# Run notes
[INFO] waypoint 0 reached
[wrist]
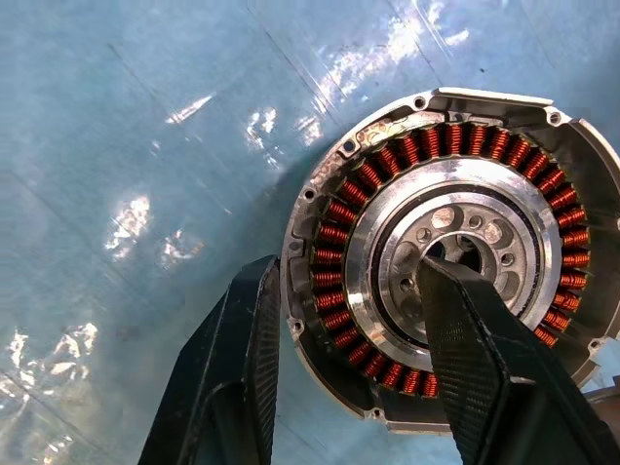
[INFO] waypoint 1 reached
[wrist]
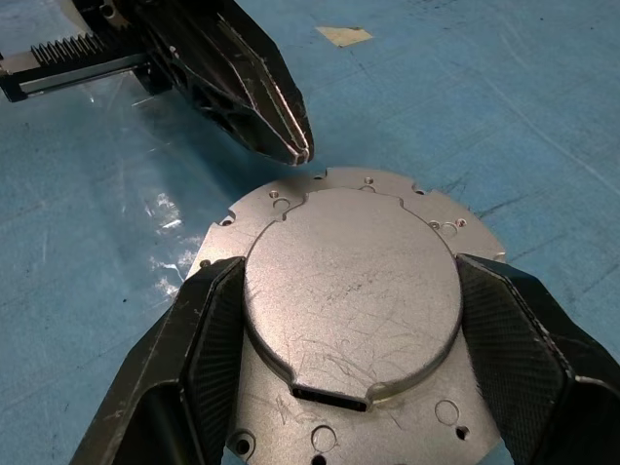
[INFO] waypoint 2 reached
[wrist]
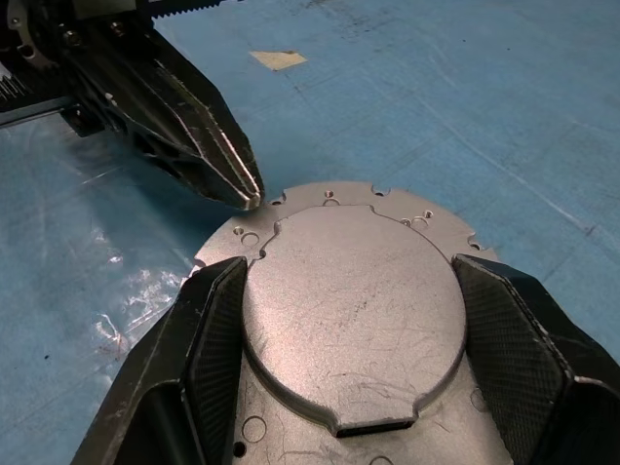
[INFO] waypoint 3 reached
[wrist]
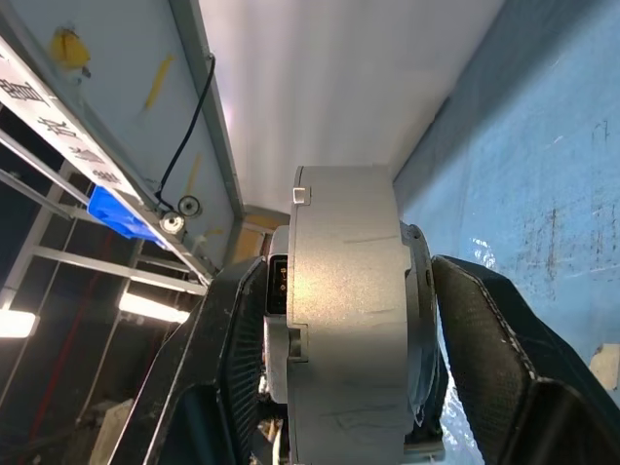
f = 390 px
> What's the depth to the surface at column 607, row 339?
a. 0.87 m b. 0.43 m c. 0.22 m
c
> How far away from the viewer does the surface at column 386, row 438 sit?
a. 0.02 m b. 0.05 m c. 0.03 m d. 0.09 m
d
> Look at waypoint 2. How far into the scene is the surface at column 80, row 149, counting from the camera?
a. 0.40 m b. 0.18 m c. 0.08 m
b
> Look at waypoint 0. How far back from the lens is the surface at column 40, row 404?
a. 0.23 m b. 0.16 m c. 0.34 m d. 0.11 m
d
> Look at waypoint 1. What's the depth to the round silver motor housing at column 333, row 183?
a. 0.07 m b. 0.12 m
b
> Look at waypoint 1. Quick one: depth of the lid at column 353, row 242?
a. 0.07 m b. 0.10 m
b
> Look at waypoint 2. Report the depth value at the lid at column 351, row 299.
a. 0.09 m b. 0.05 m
a
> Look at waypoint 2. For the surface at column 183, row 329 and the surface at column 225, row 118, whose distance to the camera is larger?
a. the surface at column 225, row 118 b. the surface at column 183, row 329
a
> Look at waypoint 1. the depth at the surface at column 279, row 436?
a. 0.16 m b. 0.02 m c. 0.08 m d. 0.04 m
c
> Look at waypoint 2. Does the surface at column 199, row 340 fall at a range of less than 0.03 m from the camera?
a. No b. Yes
a
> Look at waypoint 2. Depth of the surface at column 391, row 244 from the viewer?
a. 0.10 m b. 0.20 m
a
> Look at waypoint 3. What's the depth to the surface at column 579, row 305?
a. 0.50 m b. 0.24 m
b
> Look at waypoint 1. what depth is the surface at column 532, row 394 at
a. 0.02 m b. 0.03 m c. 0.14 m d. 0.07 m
d
